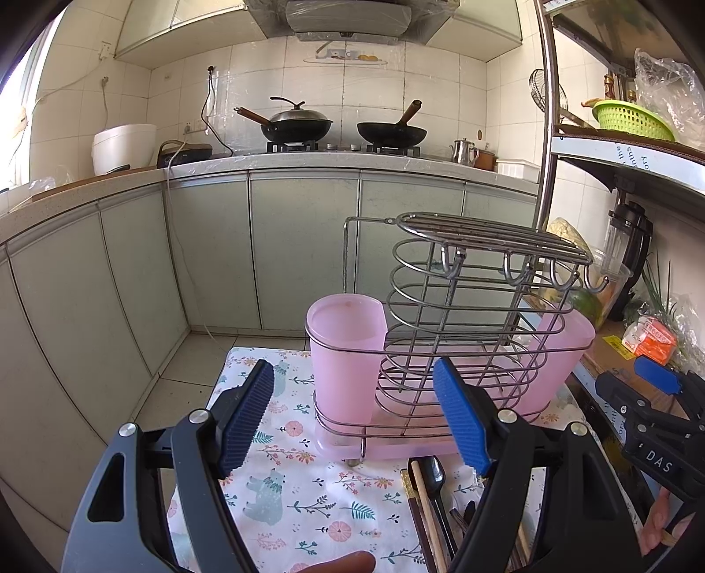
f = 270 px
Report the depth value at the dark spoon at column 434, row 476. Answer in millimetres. 213 millimetres
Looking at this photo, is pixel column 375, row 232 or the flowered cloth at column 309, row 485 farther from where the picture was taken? pixel column 375, row 232
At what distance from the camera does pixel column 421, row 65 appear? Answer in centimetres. 108.8 centimetres
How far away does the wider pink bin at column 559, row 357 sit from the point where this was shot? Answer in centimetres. 19.1 centimetres
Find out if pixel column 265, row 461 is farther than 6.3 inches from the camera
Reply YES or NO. YES
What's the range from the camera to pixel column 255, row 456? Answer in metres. 0.232 metres
